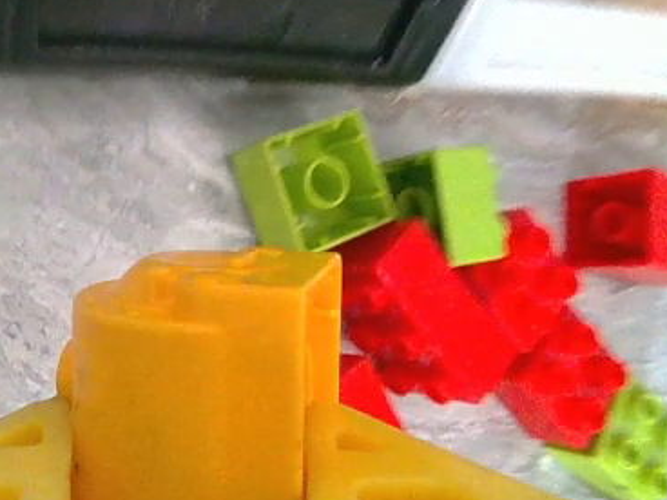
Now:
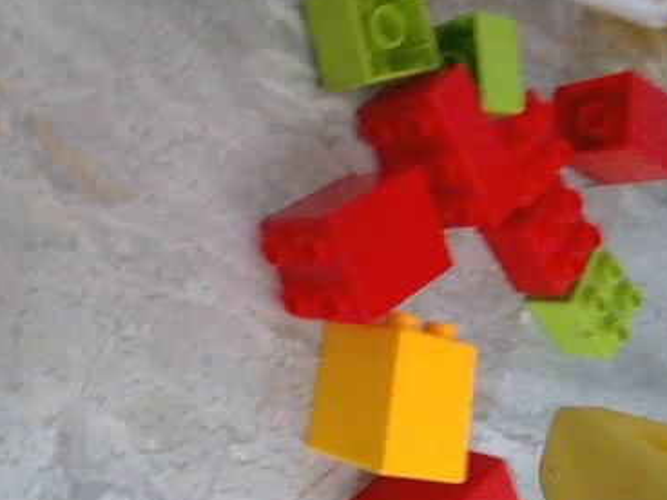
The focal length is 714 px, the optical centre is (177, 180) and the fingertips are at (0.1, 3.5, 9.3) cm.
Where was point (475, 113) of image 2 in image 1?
[439, 272]
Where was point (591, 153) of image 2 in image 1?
[610, 265]
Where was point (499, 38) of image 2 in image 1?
[463, 176]
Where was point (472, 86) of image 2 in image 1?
[433, 240]
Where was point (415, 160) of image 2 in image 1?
[376, 329]
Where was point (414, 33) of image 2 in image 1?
[361, 183]
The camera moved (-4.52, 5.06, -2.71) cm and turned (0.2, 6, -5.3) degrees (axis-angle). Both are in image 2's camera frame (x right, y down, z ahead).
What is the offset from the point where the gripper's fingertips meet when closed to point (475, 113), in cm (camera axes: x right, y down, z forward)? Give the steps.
Match in image 1: (439, 272)
Lens distortion: small
With the camera's turn undone = (439, 272) rotated by (-0.2, -6, 5.3) degrees = (348, 291)
Shift in y = 291 - 113 = 178 px
Pixels from centre = 291 - 180 = 111 px
Depth = (focal length * move down - pixels from centre * move ahead) / shift = (714 * 5.06 - 111 * (-2.71)) / 178 = (3612.84 - (-300.81)) / 178 = 3913.65 / 178 = 22.0 cm
Right of the camera = (x - centre x) * depth / focal length = (475 - 177) * 22.0 / 714 = 9.2 cm
Down from the camera = (y - centre y) * depth / focal length = (113 - 180) * 22.0 / 714 = -2.1 cm
Offset = (right, down, depth) - fingertips = (9.2, -2.1, 22.0) - (0.1, 3.5, 9.3) = (9.1, -5.6, 12.7) cm
If I closed now, would that point be between the fingertips? no
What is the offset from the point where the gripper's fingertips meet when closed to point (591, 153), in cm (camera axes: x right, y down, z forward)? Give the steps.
Match in image 1: (610, 265)
Lens distortion: small
With the camera's turn undone = (610, 265) rotated by (-0.2, -6, 5.3) degrees = (505, 297)
Shift in y = 297 - 153 = 144 px
Pixels from centre = 297 - 180 = 117 px
Depth = (focal length * move down - pixels from centre * move ahead) / shift = (714 * 5.06 - 117 * (-2.71)) / 144 = (3612.84 - (-317.07)) / 144 = 3929.91 / 144 = 27.3 cm
Right of the camera ≈ 16.0 cm
Down from the camera ≈ -1.1 cm
Offset = (right, down, depth) - fingertips = (16.0, -1.1, 27.3) - (0.1, 3.5, 9.3) = (15.9, -4.6, 18.0) cm
If I closed now, would that point be between the fingertips? no
